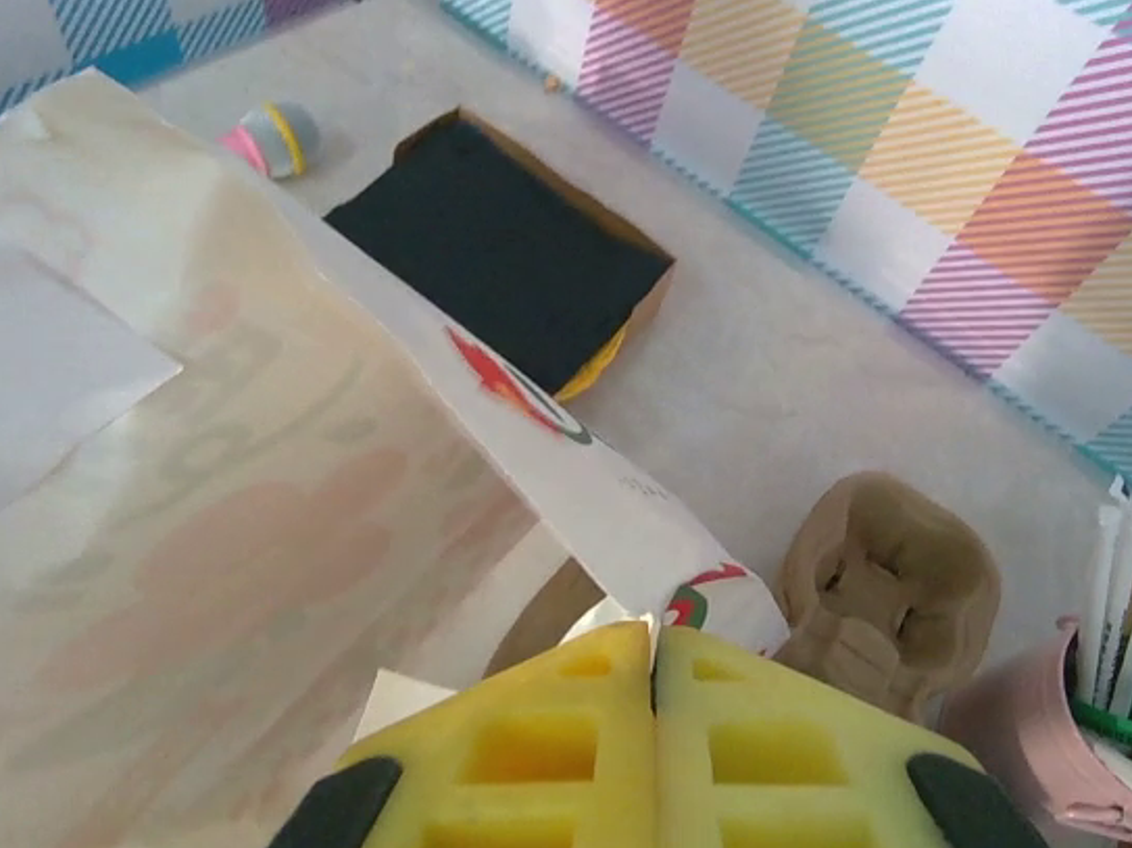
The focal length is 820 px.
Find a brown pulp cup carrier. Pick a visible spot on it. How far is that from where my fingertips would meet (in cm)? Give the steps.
Where the fingertips would meet: pixel (651, 669), depth ≈ 9.3 cm
Brown pulp cup carrier: pixel (891, 586), depth ≈ 46.9 cm
Ahead = object depth - fingertip depth = 46.9 - 9.3 = 37.6 cm
Right of the fingertips ≈ 14.3 cm
Down from the fingertips ≈ 9.4 cm
Total distance = √(ahead² + right² + down²) = √(37.6² + 14.3² + 9.4²) = 41.3 cm
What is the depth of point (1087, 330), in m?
0.585
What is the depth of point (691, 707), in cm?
7.1
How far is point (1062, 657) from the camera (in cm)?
38.9
